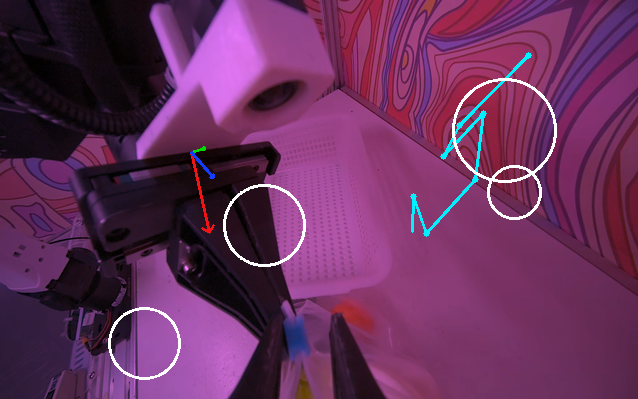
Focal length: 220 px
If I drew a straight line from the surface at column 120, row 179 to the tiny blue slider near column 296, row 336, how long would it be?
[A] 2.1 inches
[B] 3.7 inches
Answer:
[B] 3.7 inches
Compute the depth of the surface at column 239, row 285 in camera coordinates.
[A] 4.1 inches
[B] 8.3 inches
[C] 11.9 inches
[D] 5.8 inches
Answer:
[A] 4.1 inches
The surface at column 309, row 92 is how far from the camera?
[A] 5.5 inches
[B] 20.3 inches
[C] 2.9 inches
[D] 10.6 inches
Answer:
[C] 2.9 inches
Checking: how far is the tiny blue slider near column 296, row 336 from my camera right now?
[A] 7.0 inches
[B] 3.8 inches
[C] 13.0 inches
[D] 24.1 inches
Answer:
[B] 3.8 inches
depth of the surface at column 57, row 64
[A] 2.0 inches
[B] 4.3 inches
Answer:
[B] 4.3 inches
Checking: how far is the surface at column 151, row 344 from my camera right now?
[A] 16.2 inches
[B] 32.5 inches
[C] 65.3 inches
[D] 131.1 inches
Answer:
[A] 16.2 inches
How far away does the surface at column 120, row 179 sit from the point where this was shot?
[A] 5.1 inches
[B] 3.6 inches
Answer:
[B] 3.6 inches
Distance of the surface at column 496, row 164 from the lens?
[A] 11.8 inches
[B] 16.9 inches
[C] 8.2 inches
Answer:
[B] 16.9 inches
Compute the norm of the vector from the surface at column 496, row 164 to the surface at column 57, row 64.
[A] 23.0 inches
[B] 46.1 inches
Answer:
[A] 23.0 inches
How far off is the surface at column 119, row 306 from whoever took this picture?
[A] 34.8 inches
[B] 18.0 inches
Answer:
[B] 18.0 inches
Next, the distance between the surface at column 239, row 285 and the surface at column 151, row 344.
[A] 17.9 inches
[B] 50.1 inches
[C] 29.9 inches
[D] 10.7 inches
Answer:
[A] 17.9 inches
